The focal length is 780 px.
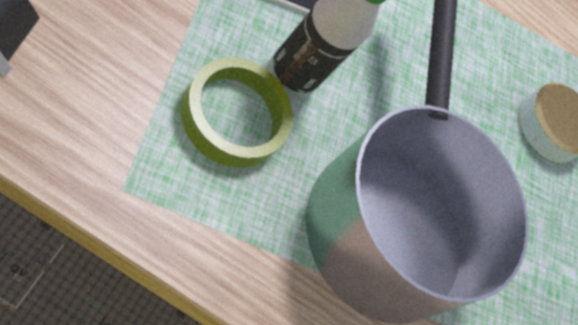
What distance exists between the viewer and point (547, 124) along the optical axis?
2.653ft

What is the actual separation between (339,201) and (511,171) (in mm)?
165

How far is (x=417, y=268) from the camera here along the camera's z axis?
0.708m

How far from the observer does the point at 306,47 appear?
2.163ft

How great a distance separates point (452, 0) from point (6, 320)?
2.607 feet

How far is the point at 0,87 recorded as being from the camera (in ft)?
2.009

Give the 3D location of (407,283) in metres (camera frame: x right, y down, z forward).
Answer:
(0.090, 0.092, 0.591)

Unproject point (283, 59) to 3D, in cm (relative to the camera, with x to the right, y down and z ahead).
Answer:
(-0.5, -9.2, 69.2)

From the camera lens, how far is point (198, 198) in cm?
64.7

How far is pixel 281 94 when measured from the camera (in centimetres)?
69.1

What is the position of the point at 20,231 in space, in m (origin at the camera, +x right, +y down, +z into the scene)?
(-0.400, 0.102, 1.191)

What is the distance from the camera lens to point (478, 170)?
0.706 m

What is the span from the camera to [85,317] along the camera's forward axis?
1.184 m

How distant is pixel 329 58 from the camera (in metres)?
0.657
